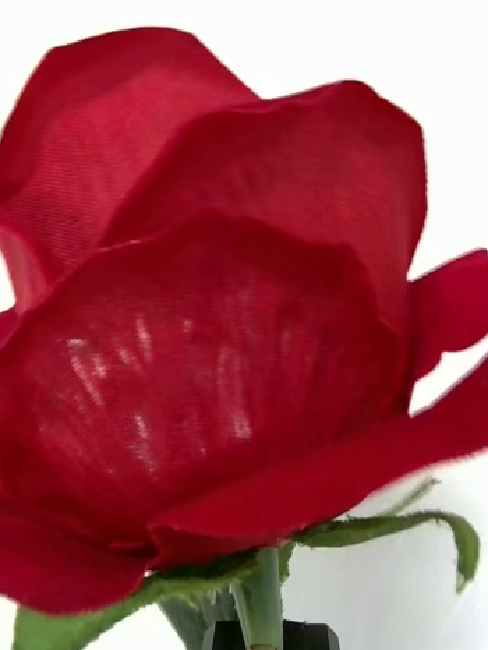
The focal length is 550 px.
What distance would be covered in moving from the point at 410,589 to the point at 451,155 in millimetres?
170

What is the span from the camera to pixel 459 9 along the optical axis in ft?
0.807

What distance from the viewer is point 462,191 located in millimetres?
221

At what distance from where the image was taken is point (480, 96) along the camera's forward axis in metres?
0.234

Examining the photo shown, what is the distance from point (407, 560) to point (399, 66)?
0.200 metres

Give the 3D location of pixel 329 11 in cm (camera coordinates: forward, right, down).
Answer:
(24.2, 3.7, -13.4)

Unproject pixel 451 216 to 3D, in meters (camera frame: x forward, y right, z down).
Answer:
(0.218, 0.083, -0.043)

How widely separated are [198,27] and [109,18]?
36 millimetres

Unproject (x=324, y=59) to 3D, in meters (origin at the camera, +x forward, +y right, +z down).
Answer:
(0.235, 0.034, -0.111)

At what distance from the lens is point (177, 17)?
0.780 feet

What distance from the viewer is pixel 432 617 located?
177mm

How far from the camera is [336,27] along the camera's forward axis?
0.788 feet

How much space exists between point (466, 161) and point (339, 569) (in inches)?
6.65

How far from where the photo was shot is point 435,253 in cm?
21.4

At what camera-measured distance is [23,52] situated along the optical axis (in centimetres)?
23.0

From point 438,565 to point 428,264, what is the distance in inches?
4.43

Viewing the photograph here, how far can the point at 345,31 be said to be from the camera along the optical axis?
0.787 ft
